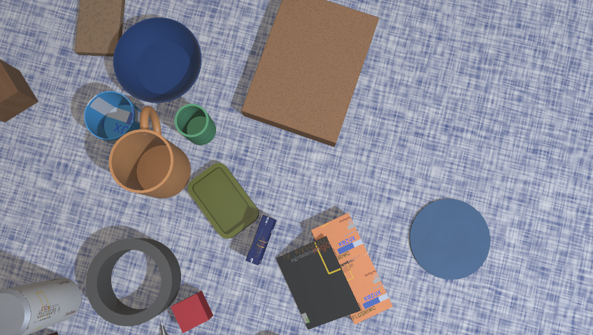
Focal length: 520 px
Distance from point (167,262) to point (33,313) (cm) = 15
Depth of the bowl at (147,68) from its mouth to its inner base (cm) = 3
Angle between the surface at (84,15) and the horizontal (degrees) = 0
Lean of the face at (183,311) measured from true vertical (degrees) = 90
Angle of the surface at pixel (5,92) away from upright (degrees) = 90
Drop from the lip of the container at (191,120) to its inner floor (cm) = 6
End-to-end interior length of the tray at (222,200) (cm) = 8
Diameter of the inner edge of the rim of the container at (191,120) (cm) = 4
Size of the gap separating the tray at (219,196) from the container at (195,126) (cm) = 3
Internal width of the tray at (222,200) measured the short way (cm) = 5
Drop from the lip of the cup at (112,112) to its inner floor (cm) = 6
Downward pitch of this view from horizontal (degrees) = 83
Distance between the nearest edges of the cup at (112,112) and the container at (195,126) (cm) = 5
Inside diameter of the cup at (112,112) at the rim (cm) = 6
